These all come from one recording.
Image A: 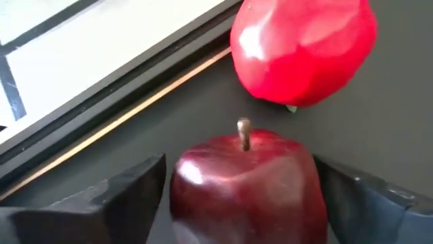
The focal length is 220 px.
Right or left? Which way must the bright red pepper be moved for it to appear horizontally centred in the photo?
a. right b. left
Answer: b
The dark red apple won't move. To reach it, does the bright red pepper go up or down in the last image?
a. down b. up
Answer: a
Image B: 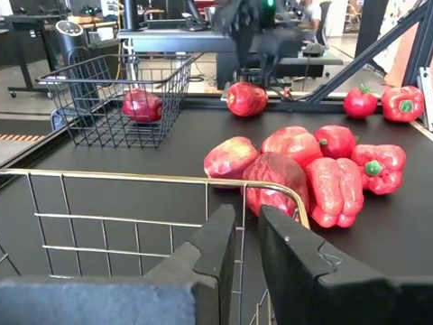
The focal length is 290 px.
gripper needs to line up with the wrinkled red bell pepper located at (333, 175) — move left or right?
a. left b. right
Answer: b
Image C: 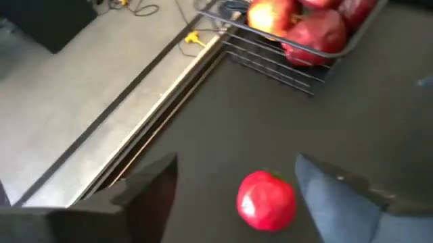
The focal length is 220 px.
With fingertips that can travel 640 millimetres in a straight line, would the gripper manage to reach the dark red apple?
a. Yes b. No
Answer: a
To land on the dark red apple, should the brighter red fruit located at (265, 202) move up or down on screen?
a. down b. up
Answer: b
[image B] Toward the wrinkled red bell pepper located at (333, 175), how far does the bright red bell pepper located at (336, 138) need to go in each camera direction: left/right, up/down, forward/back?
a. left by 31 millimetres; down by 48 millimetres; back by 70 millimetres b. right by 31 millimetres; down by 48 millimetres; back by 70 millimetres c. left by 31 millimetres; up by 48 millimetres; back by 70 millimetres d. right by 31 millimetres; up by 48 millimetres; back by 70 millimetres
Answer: a
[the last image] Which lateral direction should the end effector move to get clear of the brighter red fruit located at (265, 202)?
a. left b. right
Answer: a
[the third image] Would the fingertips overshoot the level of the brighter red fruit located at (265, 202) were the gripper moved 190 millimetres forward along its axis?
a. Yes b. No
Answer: a
